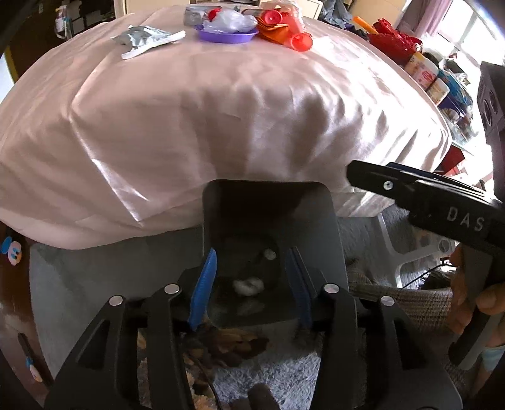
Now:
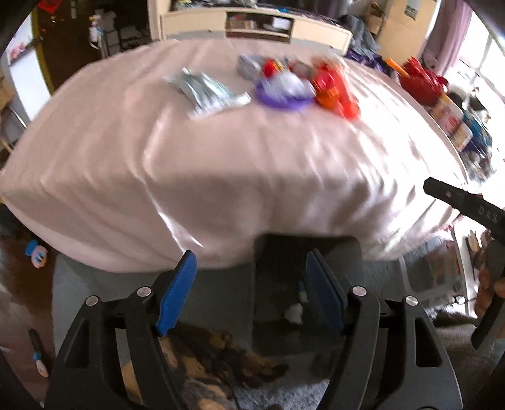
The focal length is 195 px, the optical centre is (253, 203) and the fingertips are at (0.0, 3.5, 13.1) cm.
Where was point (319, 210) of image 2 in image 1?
[268, 140]
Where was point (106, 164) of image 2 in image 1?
[43, 115]
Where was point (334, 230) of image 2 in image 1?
[296, 173]
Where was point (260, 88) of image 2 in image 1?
[201, 29]
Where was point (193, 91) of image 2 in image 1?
[131, 38]
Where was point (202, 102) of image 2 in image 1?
[138, 44]
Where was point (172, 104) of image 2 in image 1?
[111, 54]
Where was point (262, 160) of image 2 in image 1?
[188, 77]
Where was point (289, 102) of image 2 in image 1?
[230, 35]
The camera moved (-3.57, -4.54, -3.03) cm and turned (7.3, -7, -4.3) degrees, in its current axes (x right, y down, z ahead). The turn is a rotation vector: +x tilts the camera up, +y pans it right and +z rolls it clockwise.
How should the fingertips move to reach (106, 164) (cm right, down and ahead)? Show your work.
Match in image 1: (43, 115)
Lens distortion: too large to triangulate
Estimated depth ≈ 14.7 cm
Right of the camera ≈ -14.2 cm
Down from the camera ≈ -3.7 cm
Offset = (right, down, depth) − fingertips = (-14.2, -3.7, 14.7) − (0.0, 3.5, 13.1) = (-14.2, -7.2, 1.6) cm
Is that point where the fingertips would close? no
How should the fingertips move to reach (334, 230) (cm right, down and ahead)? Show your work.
Match in image 1: (296, 173)
Lens distortion: too large to triangulate
Estimated depth ≈ 28.6 cm
Right of the camera ≈ 12.8 cm
Down from the camera ≈ 4.3 cm
Offset = (right, down, depth) − fingertips = (12.8, 4.3, 28.6) − (0.0, 3.5, 13.1) = (12.8, 0.8, 15.5) cm
Is that point where the fingertips would close? no
